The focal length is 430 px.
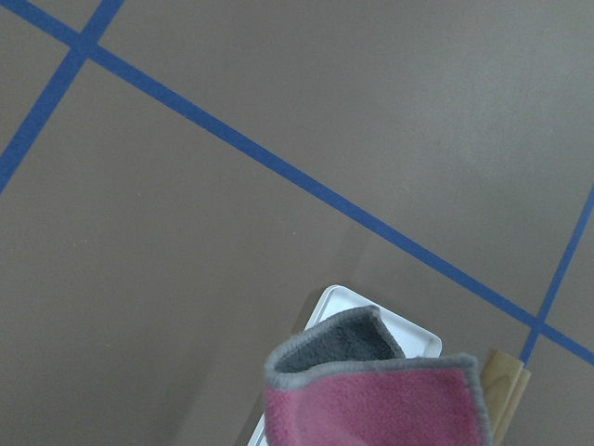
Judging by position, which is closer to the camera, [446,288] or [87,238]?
[87,238]

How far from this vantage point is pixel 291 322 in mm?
297

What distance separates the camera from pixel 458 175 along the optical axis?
0.339 metres

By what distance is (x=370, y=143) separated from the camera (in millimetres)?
313

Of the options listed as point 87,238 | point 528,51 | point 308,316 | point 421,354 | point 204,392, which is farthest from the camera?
point 528,51

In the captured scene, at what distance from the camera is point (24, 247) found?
24.5 centimetres

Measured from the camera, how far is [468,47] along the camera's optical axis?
339 mm

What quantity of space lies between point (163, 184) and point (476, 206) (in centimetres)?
23.9

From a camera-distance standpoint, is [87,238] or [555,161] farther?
[555,161]

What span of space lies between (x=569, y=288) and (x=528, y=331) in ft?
0.188

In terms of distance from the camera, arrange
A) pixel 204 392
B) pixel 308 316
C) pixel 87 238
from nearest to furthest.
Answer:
pixel 87 238 → pixel 204 392 → pixel 308 316

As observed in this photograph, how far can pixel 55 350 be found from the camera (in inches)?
9.88

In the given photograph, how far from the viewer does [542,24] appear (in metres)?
0.362

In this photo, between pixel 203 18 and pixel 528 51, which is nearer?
pixel 203 18

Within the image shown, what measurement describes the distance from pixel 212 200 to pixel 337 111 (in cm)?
10.8

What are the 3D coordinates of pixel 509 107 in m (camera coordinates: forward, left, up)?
(0.353, -0.173, 0.097)

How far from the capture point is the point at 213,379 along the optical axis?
0.281 meters

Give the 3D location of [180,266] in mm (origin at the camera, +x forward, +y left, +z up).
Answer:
(273, 74, -26)

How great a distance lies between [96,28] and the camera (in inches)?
9.97

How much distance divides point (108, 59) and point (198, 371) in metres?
0.200

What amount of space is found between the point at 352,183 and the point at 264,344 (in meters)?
0.127

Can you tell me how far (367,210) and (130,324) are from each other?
17.6 cm

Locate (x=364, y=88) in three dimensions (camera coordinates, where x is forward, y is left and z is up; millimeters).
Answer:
(310, -48, 98)
